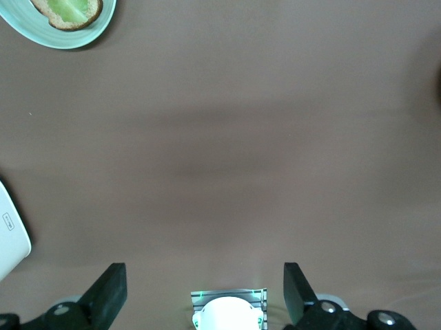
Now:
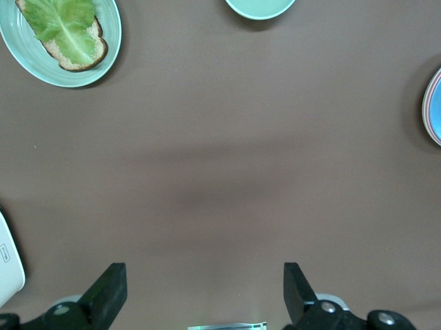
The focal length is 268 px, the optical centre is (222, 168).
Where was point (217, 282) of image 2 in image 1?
[219, 251]
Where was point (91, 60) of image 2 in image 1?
[84, 17]
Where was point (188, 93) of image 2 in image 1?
[191, 58]
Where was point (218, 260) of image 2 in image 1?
[220, 230]
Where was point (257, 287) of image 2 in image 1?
[258, 256]
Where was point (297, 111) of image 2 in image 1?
[308, 78]
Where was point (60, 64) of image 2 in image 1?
[50, 22]
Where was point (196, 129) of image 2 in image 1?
[199, 97]
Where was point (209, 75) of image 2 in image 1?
[215, 37]
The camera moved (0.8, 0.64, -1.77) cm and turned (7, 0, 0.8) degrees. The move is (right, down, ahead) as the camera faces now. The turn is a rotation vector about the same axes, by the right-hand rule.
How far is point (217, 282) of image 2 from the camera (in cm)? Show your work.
Same point in image 1: (219, 251)
Lens distortion: small
Without the rotation = (219, 251) rotated by (-7, 0, -0.8) degrees = (220, 289)
Parallax in y = 289 − 282 = 7 px, too small to triangulate
Estimated depth ≈ 61.5 cm
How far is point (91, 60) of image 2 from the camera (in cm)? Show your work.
Same point in image 1: (84, 17)
Lens distortion: small
Without the rotation = (84, 17) rotated by (-7, 0, -0.8) degrees = (90, 59)
Parallax in x = 90 − 91 = -1 px, too small to triangulate
Estimated depth ≈ 44.9 cm
